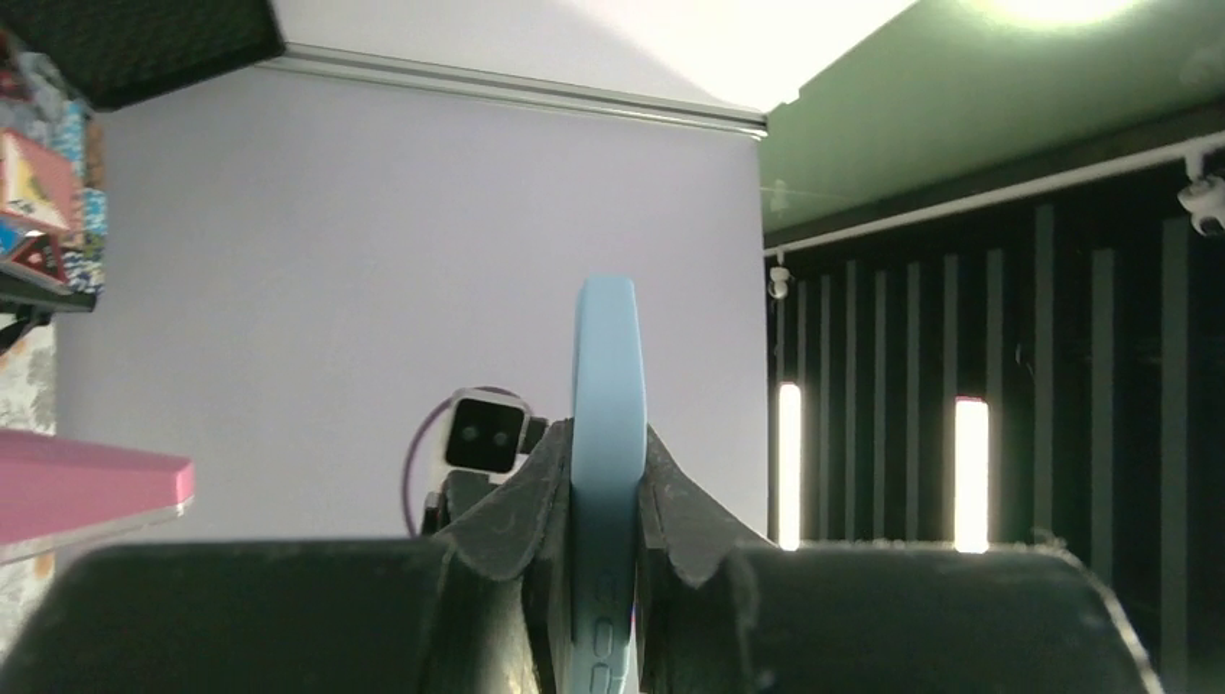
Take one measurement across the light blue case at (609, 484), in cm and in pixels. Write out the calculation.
Real size ≈ 1.1 cm
Edge pixels: (570, 484), (637, 485)
Size in pixels = sqrt((637 - 570)^2 + (485 - 484)^2) = 67 px
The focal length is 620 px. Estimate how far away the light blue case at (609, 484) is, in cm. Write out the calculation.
Depth = focal length * real size / size in pixels = 620 * 1.1 / 67 = 10.2 cm
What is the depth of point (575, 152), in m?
0.920
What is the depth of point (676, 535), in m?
0.080
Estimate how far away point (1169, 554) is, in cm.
145.3
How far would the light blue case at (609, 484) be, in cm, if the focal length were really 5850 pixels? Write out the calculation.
Depth = focal length * real size / size in pixels = 5850 * 1.1 / 67 = 96.0 cm
